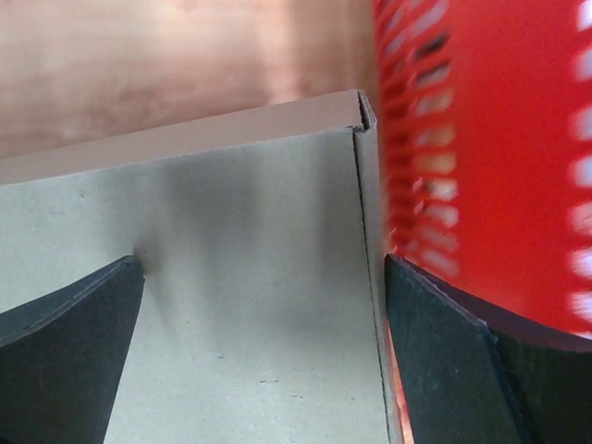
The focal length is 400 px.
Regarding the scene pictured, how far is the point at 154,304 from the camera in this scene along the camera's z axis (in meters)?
0.151

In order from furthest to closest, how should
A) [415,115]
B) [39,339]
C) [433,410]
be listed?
[415,115], [433,410], [39,339]

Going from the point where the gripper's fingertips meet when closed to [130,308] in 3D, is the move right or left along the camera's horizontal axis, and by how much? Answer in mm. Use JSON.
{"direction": "left", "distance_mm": 34}

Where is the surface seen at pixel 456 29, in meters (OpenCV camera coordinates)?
(0.077, -0.093, 0.198)

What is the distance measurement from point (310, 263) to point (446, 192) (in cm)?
11.8

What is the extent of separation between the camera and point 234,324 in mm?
150

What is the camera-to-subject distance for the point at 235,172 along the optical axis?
127mm

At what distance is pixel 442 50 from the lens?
8.33 inches

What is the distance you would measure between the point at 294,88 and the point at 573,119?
192 millimetres

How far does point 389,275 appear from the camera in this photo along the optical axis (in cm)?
13.4

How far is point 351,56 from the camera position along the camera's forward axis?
0.989 feet

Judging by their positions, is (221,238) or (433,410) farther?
(221,238)

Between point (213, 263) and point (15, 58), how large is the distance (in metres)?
0.226

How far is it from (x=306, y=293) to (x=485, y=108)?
0.116 meters

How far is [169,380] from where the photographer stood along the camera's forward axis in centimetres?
16.5

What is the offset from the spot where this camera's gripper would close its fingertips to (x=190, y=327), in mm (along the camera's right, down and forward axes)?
(-22, 25, 5)

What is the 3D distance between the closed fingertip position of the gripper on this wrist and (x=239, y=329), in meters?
0.025

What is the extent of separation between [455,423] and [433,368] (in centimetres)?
1.3

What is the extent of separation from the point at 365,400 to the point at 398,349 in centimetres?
4.9

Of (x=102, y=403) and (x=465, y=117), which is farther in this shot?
(x=465, y=117)

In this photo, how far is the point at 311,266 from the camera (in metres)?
0.138

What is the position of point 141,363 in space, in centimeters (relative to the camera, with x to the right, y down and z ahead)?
(-6.6, 6.1, 16.3)

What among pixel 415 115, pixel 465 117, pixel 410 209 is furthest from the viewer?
pixel 410 209

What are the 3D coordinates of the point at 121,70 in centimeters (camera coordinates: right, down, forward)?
(-12.1, -10.5, 26.3)

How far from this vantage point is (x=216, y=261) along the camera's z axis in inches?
5.54

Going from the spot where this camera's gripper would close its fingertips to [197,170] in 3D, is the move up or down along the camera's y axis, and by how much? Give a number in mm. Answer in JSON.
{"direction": "up", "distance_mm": 34}
